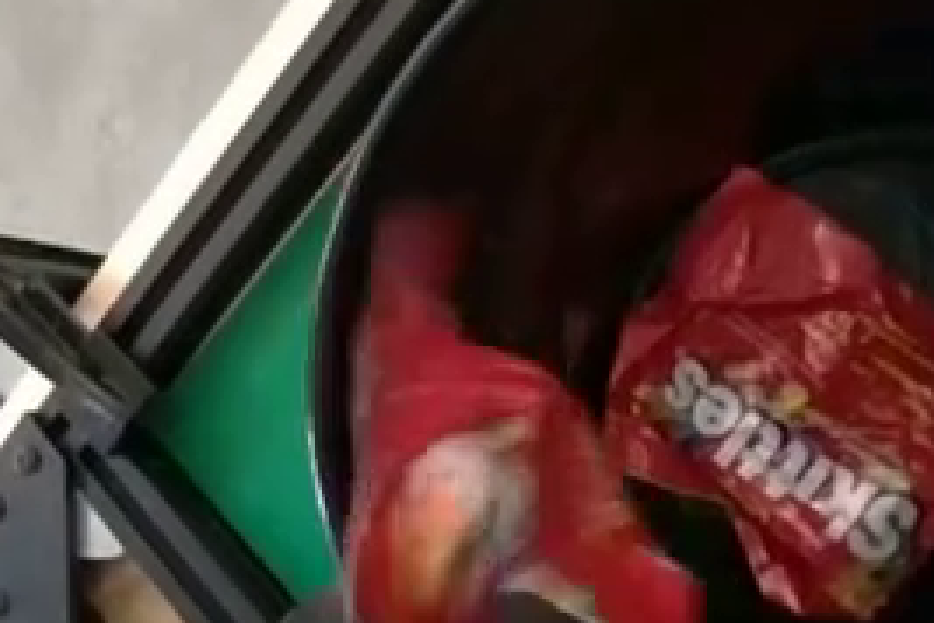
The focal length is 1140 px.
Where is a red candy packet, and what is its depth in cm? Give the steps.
Location: (816, 407)
Endpoints: (735, 526), (907, 292)
Size in the image = √((907 - 735)² + (526 - 292)²) = 290 px
Physical size ≈ 5.9 cm
Depth = focal length × physical size / size in the image = 1140 × 5.9 / 290 = 23.2 cm
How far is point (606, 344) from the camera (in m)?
0.252
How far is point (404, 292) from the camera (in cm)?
17.8
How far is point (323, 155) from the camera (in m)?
0.290
